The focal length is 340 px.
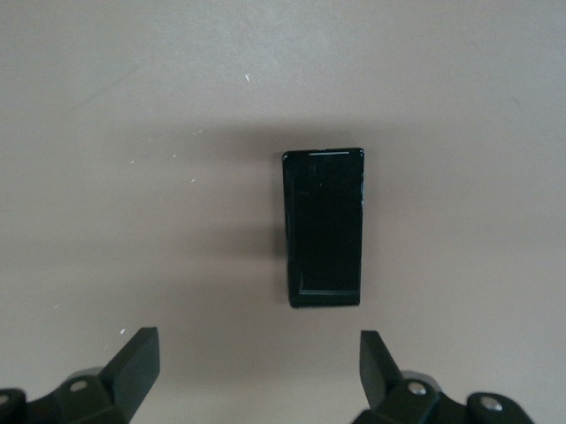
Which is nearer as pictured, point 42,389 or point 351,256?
point 351,256

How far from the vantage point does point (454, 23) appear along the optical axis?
0.894ft

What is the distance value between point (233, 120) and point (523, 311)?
36.7 centimetres

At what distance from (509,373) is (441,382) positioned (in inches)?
3.20

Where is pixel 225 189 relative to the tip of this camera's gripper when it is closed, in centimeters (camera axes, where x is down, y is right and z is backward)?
(-8.2, -4.3, -14.9)

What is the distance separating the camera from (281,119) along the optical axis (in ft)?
0.963

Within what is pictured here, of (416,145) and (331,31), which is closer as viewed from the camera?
(331,31)

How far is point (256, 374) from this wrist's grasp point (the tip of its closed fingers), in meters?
0.258

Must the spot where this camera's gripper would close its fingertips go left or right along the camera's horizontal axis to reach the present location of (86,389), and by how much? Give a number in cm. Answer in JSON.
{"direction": "left", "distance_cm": 5.0}

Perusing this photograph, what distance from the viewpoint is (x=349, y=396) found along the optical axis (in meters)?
0.405

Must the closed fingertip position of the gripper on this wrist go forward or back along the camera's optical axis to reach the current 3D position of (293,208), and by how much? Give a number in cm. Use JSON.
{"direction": "forward", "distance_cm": 14.7}

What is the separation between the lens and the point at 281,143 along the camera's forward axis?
30.1cm

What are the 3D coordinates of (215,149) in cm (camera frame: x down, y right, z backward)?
(-5.6, -6.1, -30.0)

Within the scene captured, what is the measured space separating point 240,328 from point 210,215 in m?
0.131

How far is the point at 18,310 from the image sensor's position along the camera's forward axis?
34.8 centimetres

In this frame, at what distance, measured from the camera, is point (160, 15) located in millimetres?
263

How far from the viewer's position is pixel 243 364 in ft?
1.254

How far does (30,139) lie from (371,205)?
307 mm

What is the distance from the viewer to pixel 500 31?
0.905 feet

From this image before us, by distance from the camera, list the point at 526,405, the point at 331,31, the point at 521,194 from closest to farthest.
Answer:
the point at 331,31, the point at 521,194, the point at 526,405

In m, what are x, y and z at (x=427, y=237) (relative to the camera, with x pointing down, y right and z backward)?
(0.024, 0.141, -0.337)

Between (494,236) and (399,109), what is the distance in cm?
16.5

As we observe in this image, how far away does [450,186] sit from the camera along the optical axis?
0.320 meters

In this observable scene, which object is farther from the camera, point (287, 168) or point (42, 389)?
point (42, 389)

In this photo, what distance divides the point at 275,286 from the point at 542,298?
290mm

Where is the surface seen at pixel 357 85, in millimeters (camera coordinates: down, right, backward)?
(-108, 61, -286)

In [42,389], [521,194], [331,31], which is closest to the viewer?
[331,31]
